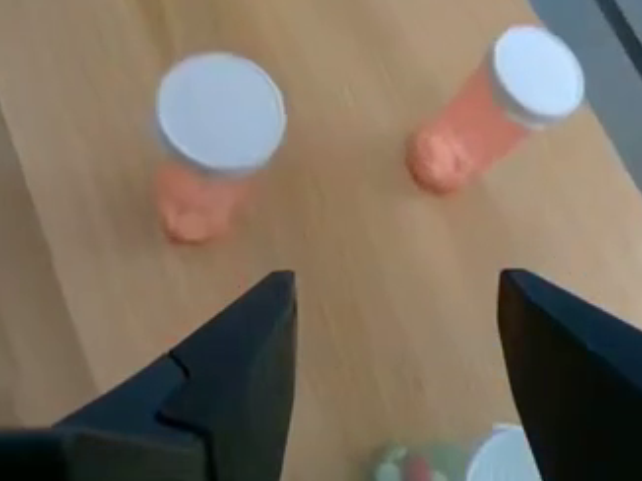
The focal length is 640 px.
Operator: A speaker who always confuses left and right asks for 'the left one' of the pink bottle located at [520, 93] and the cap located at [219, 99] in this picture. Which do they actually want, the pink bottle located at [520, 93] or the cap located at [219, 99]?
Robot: the pink bottle
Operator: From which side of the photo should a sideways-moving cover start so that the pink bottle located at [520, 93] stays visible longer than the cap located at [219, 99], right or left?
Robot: left
